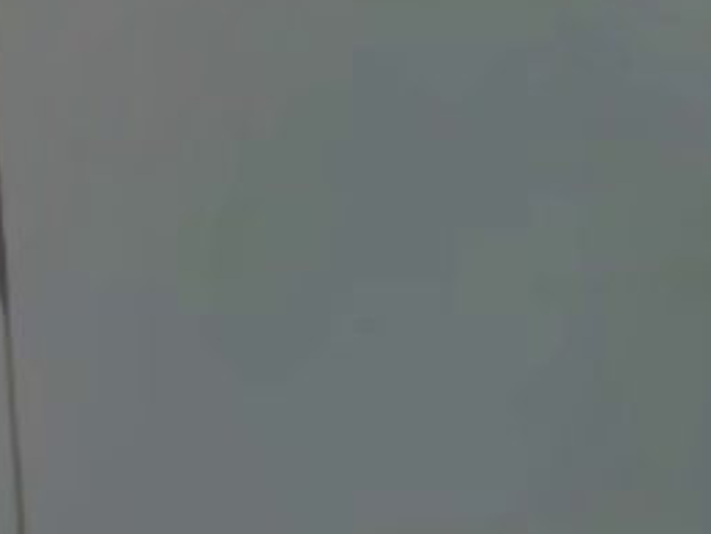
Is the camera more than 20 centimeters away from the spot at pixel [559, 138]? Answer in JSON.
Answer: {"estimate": true}
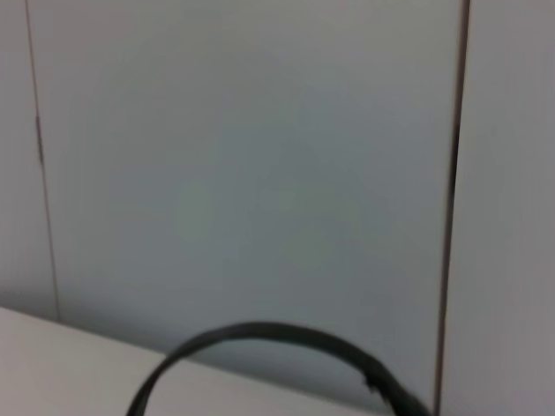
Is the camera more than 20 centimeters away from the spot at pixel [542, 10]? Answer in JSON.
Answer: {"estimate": true}
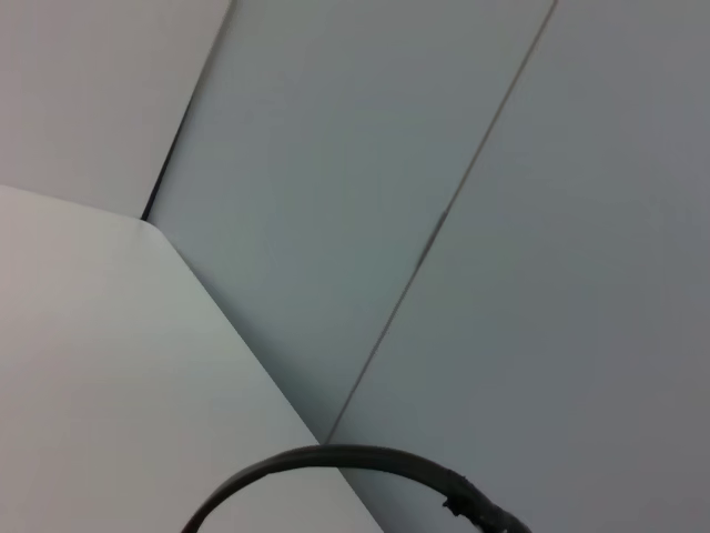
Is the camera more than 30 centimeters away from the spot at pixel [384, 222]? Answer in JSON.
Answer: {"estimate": true}
